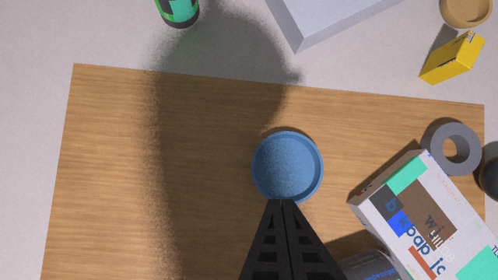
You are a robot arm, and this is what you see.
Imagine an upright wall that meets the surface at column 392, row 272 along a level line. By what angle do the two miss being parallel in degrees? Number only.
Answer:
45
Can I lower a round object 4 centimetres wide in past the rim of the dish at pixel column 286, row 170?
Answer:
Yes
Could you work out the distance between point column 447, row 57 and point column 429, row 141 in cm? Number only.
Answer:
9
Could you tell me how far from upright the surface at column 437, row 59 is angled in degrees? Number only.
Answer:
0
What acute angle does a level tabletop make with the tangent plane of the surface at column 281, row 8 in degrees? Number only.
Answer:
90
